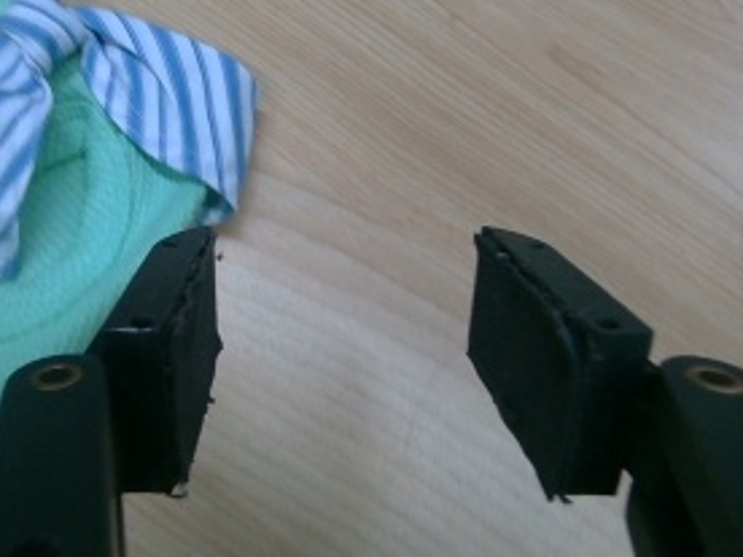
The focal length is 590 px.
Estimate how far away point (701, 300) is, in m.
0.175
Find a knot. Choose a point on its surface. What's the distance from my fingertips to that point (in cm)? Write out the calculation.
Where the fingertips would meet: pixel (341, 278), depth ≈ 11.2 cm
Knot: pixel (44, 25), depth ≈ 16.4 cm
Forward = object depth − fingertip depth = 16.4 − 11.2 = 5.2 cm
Right of the fingertips ≈ -7.9 cm
Down from the fingertips ≈ -6.8 cm
Distance = √(forward² + right² + down²) = √(5.2² + (-7.9)² + (-6.8)²) = 11.6 cm
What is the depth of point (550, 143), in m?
0.189
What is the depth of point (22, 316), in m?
0.154
